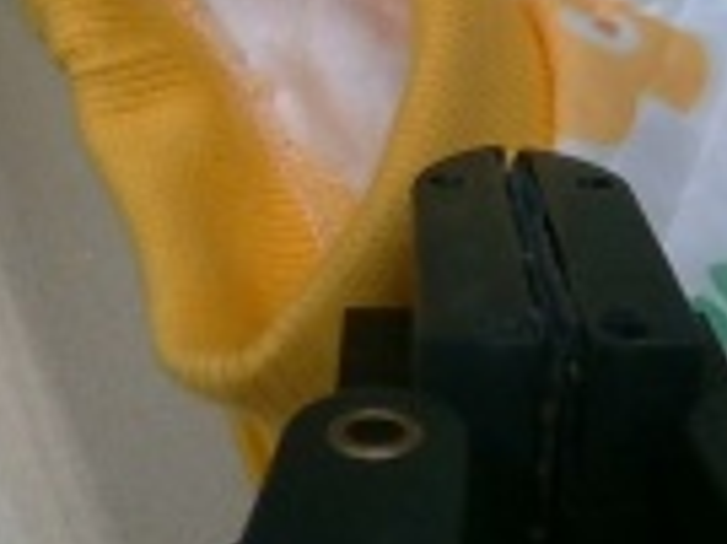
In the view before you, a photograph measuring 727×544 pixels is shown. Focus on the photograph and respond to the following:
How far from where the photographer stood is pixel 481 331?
0.243 feet

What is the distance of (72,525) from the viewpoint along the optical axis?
141 millimetres

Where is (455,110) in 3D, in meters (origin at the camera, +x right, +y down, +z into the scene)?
(0.008, -0.014, 0.097)

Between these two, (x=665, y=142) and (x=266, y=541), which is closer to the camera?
(x=266, y=541)

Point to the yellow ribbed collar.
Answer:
(158, 35)

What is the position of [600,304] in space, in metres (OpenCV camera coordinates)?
(0.015, 0.002, 0.076)

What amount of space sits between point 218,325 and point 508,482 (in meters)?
0.032

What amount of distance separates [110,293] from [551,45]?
65 mm

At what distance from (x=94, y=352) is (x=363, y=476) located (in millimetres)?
91

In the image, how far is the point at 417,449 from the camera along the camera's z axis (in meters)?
0.068

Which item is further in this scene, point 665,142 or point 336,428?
point 665,142

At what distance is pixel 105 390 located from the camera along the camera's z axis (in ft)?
0.484

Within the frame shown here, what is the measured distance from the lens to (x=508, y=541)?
78mm

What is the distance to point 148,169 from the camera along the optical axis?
102 mm

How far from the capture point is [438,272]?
8.0cm

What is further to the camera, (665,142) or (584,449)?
(665,142)

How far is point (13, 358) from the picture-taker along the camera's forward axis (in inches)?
5.92
